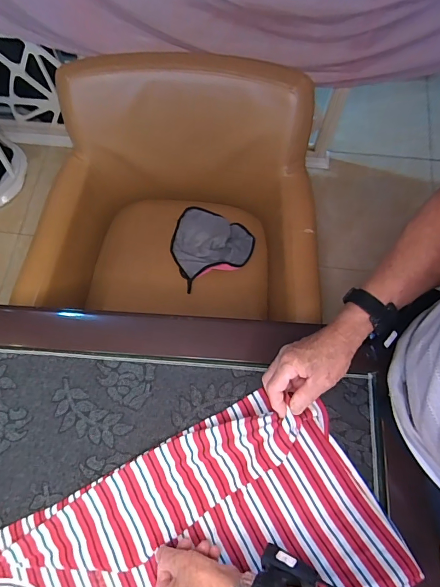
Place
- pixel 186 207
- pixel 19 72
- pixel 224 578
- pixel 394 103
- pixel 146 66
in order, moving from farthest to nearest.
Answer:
pixel 394 103, pixel 19 72, pixel 186 207, pixel 146 66, pixel 224 578

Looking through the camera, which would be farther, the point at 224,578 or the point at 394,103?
the point at 394,103

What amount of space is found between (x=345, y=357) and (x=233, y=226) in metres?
0.669

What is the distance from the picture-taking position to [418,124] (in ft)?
5.566

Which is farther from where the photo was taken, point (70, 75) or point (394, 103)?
point (394, 103)

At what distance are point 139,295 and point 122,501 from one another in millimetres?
581

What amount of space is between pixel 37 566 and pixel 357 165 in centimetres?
174.3

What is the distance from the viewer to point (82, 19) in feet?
3.857

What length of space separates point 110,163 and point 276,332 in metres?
0.622

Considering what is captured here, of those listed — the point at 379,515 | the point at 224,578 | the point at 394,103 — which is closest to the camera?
the point at 224,578

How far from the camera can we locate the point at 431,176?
157.7 cm

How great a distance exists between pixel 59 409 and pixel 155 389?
16.8cm

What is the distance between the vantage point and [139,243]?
1.038 metres

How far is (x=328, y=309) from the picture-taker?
133.2 centimetres

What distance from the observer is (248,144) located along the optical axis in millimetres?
898

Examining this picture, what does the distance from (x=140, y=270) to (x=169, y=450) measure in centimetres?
59.2

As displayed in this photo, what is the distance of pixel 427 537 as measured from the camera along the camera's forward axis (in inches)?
22.30

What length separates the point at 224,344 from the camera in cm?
63.2

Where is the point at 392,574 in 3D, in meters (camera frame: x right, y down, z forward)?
(0.248, 0.405, 0.498)

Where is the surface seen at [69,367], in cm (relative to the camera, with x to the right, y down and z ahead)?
(-26.9, 13.3, 61.8)

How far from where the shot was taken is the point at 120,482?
0.534m

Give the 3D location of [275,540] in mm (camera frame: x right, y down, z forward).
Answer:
(83, 369, 512)
